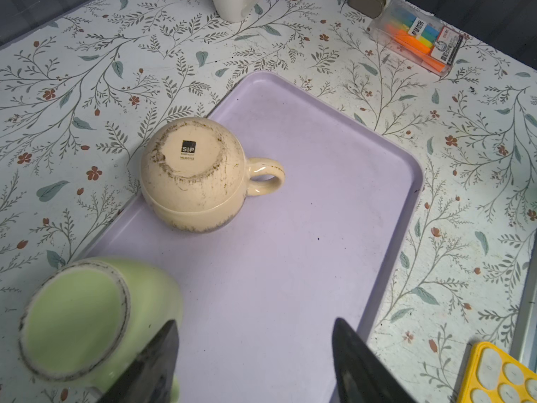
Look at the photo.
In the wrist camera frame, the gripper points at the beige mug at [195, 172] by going up.
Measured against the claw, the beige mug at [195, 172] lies left.
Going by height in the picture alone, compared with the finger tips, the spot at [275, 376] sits lower.
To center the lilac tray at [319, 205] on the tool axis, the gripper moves 0.080 m right and 0.048 m down.
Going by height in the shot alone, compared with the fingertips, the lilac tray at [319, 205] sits higher.
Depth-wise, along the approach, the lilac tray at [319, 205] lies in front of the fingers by 0.188 m.
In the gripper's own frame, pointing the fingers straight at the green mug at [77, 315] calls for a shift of 0.100 m left and 0.029 m down.
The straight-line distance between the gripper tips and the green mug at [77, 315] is 0.109 m.
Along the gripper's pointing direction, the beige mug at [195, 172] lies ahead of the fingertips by 0.114 m.
